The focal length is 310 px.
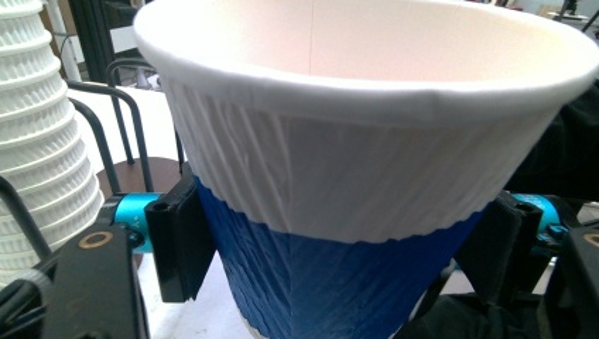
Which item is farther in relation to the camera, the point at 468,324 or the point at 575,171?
the point at 468,324

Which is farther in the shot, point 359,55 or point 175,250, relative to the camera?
point 359,55

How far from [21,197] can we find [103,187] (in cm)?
15.7

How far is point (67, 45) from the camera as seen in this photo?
177.0 centimetres

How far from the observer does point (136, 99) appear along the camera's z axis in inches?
21.64

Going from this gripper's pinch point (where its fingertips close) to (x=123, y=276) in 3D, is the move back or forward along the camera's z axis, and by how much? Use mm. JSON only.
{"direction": "back", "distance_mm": 56}

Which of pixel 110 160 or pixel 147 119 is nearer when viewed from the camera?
pixel 110 160

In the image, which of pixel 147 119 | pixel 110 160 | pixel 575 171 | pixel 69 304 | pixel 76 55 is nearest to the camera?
pixel 69 304

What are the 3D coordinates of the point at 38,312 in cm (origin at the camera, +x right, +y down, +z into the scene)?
(-5.2, 2.8, 6.0)

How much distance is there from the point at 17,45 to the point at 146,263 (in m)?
0.178

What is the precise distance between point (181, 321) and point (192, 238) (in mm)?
176

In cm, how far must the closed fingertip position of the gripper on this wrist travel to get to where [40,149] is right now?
16.4

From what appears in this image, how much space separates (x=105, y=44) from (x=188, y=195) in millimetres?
1379

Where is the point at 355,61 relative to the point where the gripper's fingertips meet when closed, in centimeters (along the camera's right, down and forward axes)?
(1.4, -5.3, 1.5)

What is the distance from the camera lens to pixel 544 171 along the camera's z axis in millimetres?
288

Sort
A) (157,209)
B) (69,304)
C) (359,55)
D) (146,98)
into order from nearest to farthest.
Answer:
1. (69,304)
2. (157,209)
3. (359,55)
4. (146,98)

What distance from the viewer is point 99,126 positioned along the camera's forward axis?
21.2 centimetres

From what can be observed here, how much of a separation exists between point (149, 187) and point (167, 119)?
24.0cm

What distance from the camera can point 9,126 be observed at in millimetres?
154

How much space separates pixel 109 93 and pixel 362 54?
198 mm

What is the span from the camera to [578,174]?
28.8 cm

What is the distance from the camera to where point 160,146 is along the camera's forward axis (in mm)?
421

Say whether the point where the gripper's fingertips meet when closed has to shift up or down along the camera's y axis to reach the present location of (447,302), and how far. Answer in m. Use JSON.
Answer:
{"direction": "down", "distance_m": 0.154}

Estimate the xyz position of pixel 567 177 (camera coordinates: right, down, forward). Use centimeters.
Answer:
(25.8, 0.8, 29.3)

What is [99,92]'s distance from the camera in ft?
0.748

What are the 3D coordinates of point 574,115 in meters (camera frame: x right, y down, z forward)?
(0.239, -0.047, 0.265)

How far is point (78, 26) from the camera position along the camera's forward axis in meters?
1.111
